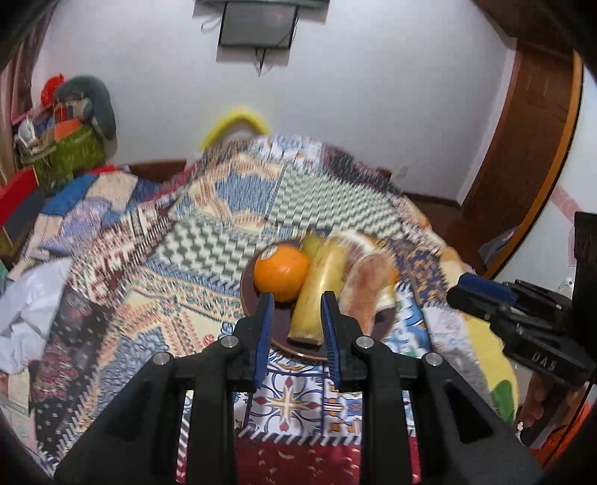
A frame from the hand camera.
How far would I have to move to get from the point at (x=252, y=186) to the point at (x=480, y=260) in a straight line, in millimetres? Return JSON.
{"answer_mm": 1829}
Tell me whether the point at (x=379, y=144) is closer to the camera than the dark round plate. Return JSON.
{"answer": false}
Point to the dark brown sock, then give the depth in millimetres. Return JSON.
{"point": null, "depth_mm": null}
